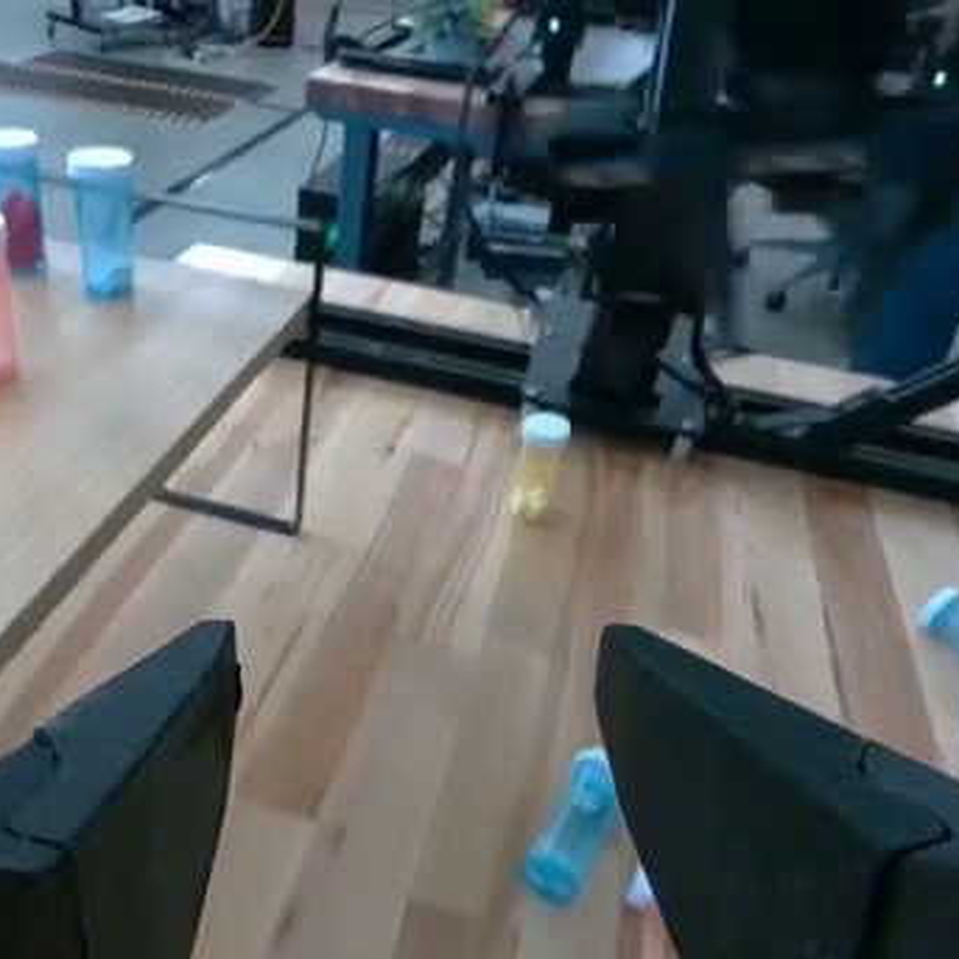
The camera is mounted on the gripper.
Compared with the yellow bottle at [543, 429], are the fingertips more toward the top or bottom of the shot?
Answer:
Bottom.
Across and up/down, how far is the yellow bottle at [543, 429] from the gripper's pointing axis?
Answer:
9.8 centimetres right, then 7.8 centimetres down.
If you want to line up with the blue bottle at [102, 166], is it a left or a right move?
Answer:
left
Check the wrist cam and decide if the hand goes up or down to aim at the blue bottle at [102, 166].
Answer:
up
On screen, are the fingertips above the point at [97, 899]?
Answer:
Yes.
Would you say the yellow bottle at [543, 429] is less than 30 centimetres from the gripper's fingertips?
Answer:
No.
